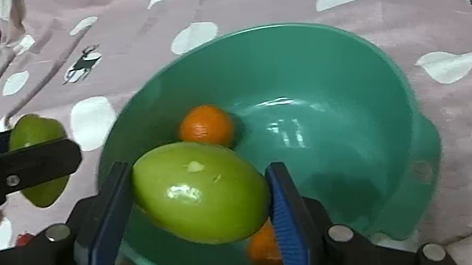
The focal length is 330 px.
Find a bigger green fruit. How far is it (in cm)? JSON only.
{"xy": [200, 200], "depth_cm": 9.6}
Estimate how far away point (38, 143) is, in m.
0.139
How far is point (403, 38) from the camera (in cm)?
29.1
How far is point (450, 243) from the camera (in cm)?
14.6
